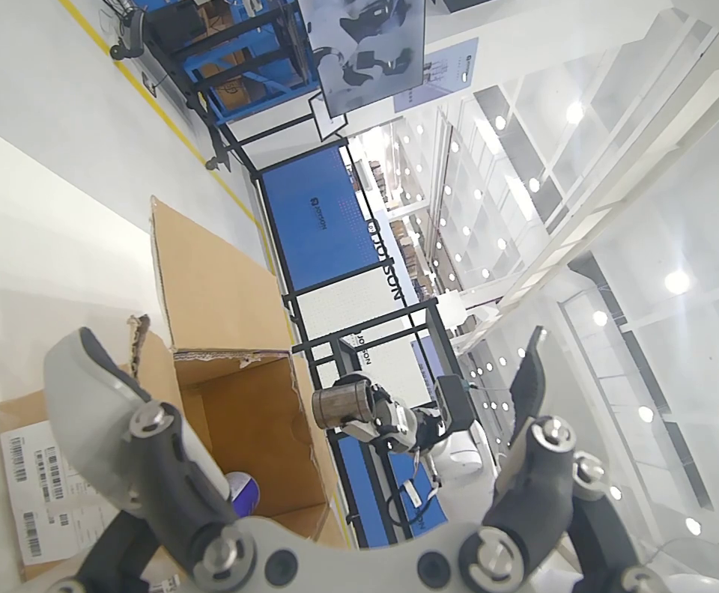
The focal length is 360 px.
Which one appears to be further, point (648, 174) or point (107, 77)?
point (648, 174)

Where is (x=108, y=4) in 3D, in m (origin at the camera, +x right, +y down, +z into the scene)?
(-1.478, -1.731, 2.046)

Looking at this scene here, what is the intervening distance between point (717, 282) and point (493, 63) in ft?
12.039

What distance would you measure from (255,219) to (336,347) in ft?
9.154

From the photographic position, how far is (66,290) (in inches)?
14.36

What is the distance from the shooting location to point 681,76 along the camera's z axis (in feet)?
13.057

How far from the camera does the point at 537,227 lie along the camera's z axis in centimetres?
494.0

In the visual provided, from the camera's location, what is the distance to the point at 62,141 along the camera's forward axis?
1.350 m

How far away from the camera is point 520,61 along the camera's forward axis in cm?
374.8

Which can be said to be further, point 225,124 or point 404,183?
point 404,183

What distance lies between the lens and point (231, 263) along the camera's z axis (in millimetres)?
395

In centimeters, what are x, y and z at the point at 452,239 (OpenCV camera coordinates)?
(138.2, -84.7, 536.2)

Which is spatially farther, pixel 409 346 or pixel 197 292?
pixel 409 346

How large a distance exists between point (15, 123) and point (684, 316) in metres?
6.071

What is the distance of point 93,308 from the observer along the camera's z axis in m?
0.394

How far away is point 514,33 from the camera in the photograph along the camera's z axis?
344.8 centimetres

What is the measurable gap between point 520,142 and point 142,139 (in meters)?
4.405

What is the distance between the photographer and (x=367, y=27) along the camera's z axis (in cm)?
238.8

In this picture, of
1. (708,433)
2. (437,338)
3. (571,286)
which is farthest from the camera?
(571,286)

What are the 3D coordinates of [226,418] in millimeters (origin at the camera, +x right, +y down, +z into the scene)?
(-204, 187, 537)

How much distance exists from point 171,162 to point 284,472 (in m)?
2.298

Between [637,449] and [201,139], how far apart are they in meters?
6.452

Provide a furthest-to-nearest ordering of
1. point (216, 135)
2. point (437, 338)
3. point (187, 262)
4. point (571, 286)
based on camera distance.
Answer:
point (571, 286)
point (216, 135)
point (437, 338)
point (187, 262)
